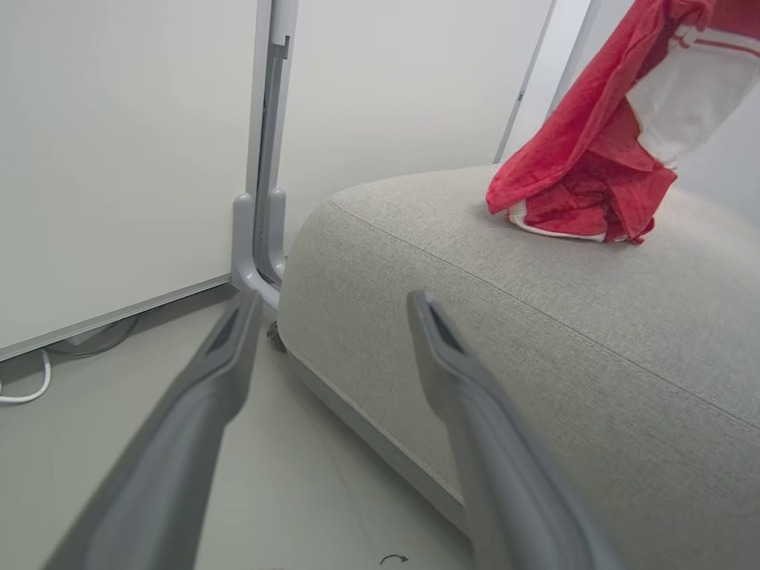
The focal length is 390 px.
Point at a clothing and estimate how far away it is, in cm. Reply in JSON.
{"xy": [586, 158], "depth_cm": 38.7}
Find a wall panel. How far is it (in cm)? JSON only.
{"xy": [40, 199], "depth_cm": 46.2}
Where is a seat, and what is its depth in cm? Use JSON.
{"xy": [553, 356], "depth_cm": 30.7}
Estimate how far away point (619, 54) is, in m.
0.332
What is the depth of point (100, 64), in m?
0.447
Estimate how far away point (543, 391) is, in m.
0.308
